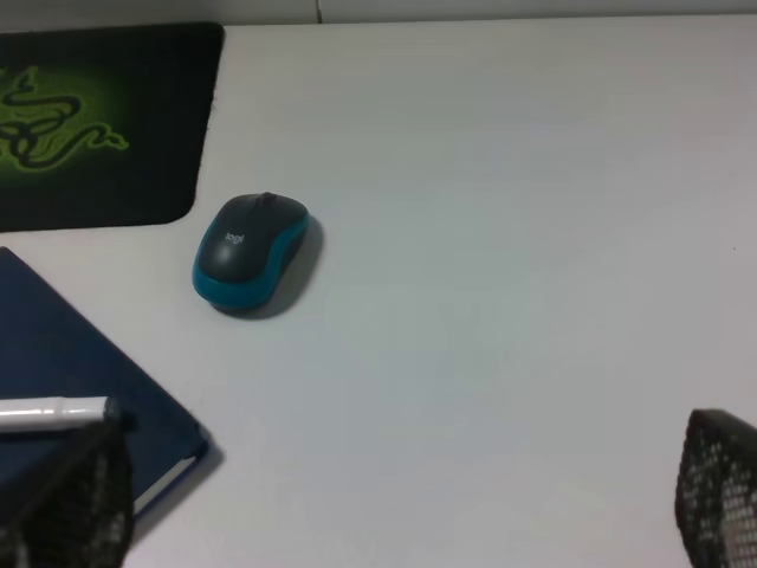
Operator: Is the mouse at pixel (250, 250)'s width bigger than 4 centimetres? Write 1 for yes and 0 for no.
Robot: 1
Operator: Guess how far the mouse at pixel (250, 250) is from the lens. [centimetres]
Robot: 43.1 centimetres.
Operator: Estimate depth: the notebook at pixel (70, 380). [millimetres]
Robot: 414 millimetres.
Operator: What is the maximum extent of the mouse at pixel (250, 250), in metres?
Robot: 0.083 metres.
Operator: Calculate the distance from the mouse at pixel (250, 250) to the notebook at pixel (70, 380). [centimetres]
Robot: 12.7 centimetres.
